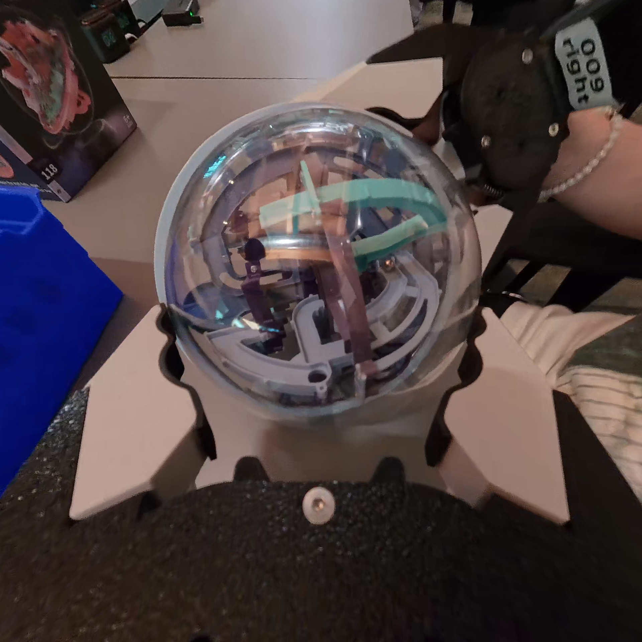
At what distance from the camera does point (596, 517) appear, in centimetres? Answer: 5.2 centimetres
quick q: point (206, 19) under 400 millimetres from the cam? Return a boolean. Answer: false
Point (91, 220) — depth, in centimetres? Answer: 30.4 centimetres
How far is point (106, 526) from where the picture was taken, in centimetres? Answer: 5.1 centimetres
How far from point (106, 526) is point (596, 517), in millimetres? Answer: 93 millimetres
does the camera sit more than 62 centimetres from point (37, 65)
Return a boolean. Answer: false
